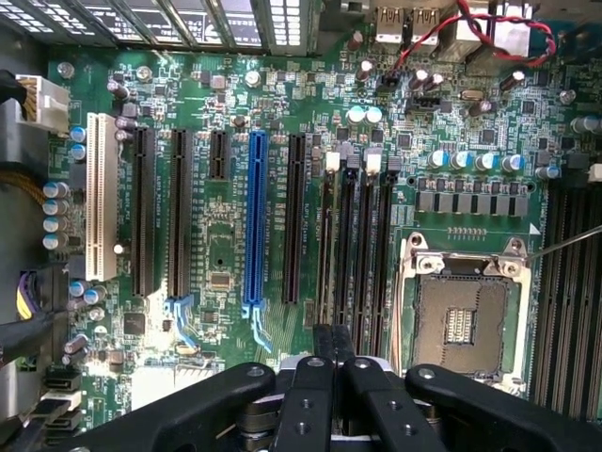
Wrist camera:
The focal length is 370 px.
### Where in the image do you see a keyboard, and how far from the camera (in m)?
This image doesn't seem to have a keyboard in it.

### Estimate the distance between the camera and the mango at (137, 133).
I don't see the mango anywhere in the frame.

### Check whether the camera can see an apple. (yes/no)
no

